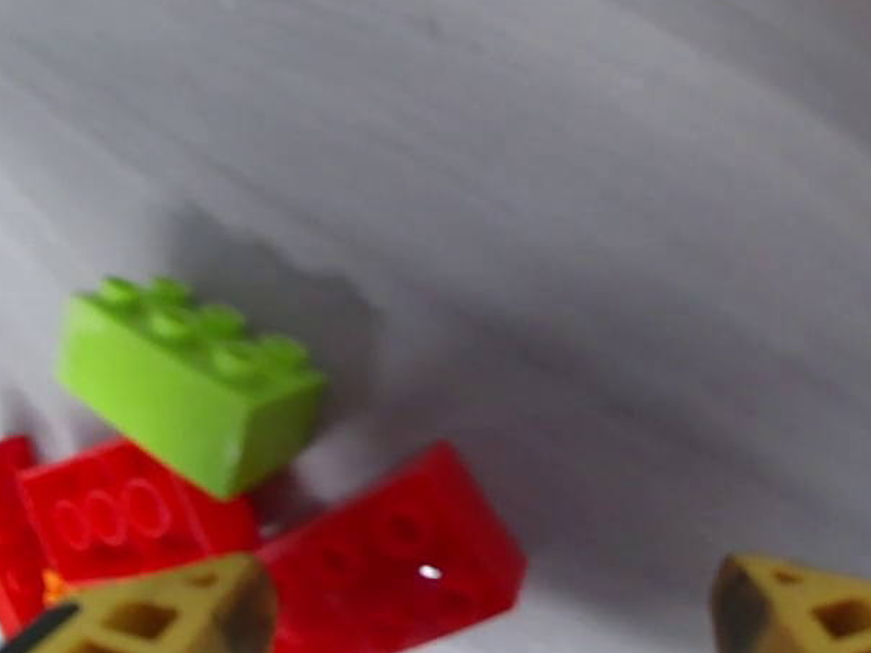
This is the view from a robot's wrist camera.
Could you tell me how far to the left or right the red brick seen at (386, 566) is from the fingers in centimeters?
Left: 2.3 centimetres

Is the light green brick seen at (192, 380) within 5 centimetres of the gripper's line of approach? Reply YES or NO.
NO

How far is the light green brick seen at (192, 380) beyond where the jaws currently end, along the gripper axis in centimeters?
1.5 centimetres

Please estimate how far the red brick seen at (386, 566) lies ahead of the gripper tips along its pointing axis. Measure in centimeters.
0.8 centimetres

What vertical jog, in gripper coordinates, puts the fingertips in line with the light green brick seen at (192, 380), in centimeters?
Up: 3.2 centimetres

